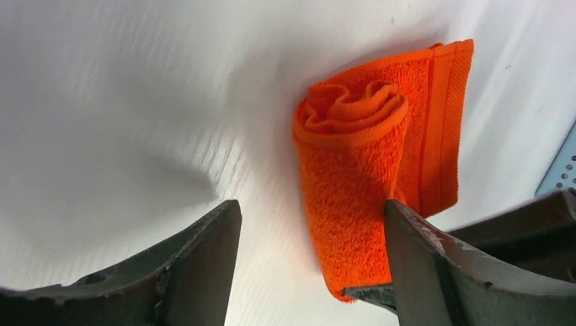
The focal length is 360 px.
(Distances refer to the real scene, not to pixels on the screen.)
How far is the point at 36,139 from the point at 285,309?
0.17 meters

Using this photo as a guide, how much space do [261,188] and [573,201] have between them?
15.9 cm

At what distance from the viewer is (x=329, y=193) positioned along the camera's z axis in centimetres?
15.1

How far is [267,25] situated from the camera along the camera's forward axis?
0.14 meters

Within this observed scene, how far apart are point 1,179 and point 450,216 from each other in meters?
0.33

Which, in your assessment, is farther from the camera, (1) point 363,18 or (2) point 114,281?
(1) point 363,18

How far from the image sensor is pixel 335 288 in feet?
0.61

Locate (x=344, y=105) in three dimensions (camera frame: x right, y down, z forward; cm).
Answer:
(2.2, -2.2, 14.1)

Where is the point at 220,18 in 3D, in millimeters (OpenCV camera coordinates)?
(-22, -48, 123)

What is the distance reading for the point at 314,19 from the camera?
14.7 cm

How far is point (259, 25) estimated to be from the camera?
13.3cm

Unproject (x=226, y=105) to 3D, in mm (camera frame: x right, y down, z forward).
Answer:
(-23, -22, 139)

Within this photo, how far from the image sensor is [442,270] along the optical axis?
0.08 meters

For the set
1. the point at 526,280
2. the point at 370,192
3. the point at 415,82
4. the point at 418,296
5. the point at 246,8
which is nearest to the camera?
the point at 526,280

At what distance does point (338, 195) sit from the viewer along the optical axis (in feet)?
0.49

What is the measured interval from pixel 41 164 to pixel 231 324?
127 mm

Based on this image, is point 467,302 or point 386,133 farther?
point 386,133

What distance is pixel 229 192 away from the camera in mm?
157

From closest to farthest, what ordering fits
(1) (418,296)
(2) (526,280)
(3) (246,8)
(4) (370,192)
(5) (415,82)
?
(2) (526,280) < (1) (418,296) < (3) (246,8) < (4) (370,192) < (5) (415,82)

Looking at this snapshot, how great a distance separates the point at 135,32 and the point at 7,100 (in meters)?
0.04

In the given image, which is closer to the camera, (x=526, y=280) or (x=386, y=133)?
(x=526, y=280)

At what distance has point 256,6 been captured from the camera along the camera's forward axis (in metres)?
0.13

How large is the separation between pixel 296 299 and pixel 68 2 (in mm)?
189
